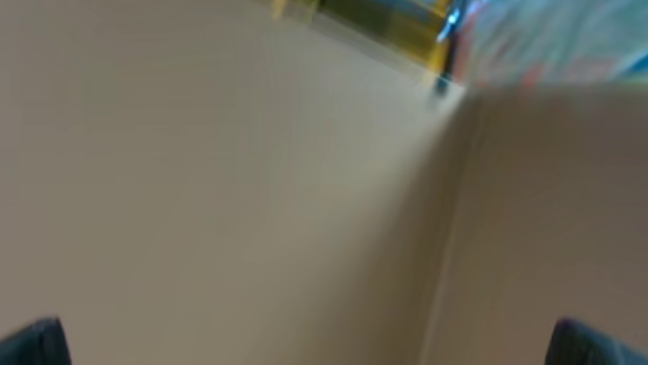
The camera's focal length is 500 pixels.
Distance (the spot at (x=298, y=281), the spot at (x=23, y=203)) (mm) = 471
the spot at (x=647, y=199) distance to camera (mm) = 873
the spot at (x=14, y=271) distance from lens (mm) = 626
